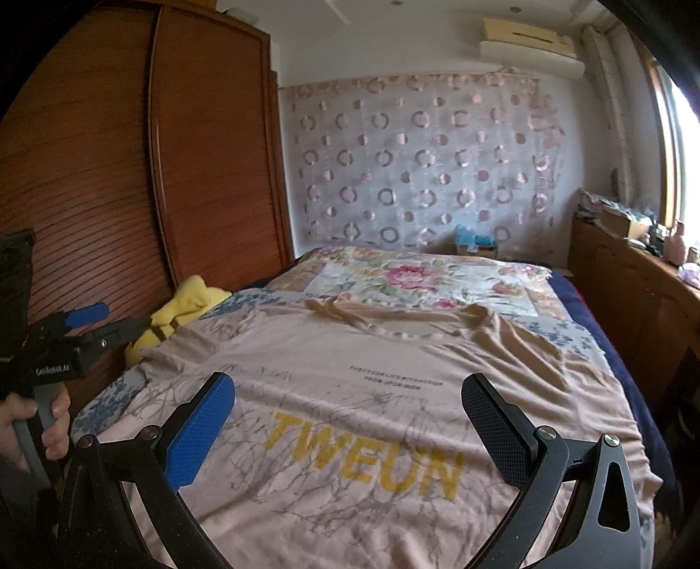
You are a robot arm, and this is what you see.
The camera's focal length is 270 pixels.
Prompt: is the spot at (285, 454) closer than 10 cm to the camera
Options: Yes | No
Response: No

Prompt: The spot at (474, 287) and the spot at (301, 100): which one is nearer to the camera?
Options: the spot at (301, 100) | the spot at (474, 287)
Response: the spot at (474, 287)

Prompt: If I'm looking through this camera, how far away is the spot at (127, 259)?
Options: 41.9 cm | 63.3 cm
Response: 63.3 cm

Prompt: Is it the case that the spot at (504, 493) lies farther from the camera than the spot at (451, 166)?
Options: Yes | No
Response: No

